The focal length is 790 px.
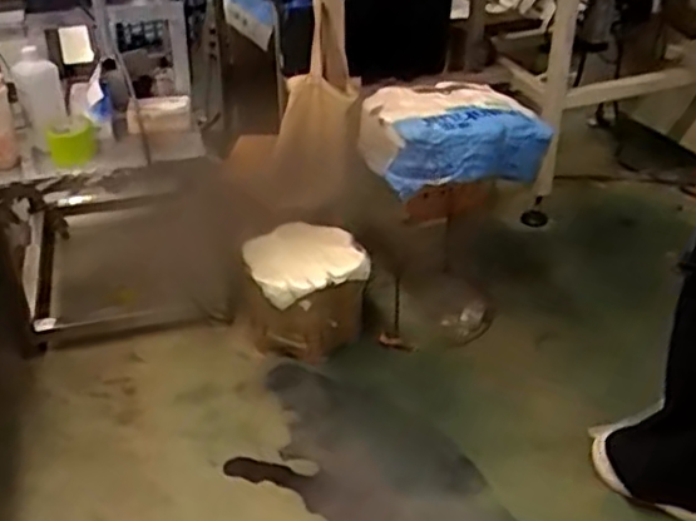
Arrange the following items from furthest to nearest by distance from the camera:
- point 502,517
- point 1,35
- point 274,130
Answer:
point 274,130 → point 1,35 → point 502,517

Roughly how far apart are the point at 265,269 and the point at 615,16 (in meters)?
1.598

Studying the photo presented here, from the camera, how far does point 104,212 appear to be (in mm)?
2278

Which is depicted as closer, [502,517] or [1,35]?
[502,517]

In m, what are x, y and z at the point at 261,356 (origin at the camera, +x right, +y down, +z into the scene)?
(-0.205, 0.227, 1.854)

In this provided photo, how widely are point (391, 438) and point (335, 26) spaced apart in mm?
957

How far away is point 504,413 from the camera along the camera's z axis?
166.9 cm

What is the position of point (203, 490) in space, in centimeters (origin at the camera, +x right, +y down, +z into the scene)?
(-28.3, 45.2, 153.3)

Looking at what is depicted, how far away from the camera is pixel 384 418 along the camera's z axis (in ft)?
5.573

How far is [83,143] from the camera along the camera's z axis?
5.307 ft

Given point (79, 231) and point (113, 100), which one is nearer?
point (113, 100)

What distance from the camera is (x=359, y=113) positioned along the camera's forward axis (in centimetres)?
177.0

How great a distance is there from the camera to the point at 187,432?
5.408ft

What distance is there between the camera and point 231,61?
2.403 metres

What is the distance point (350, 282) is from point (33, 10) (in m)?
0.910

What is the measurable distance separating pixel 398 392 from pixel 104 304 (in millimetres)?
849

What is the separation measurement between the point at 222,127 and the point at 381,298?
0.773 metres

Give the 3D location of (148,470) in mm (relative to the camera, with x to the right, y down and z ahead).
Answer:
(-405, 427, 1584)

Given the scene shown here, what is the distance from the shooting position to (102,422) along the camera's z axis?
1.701m

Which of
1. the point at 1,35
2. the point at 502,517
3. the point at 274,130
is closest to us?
the point at 502,517

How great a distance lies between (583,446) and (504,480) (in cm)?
17.4

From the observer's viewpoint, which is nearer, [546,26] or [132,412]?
[132,412]

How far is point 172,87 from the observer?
1.952 meters
